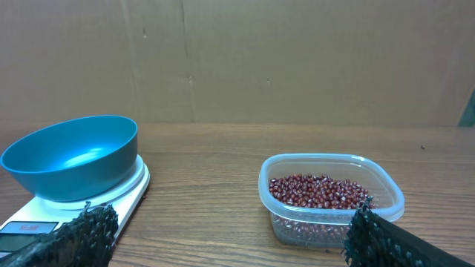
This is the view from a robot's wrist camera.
Does moving the blue bowl seen at (55, 162) to the image centre require increasing its x-coordinate?
(A) yes (B) no
Answer: A
Suppose another picture is butted against this photo's left edge. Is the scale seen at (41, 216) nearer that shared border than the opposite edge?
(A) yes (B) no
Answer: A
Hooking the scale seen at (41, 216) and towing it rightward across the picture would take it which way, toward the centre or away from the centre?
(A) away from the centre (B) toward the centre
Answer: B
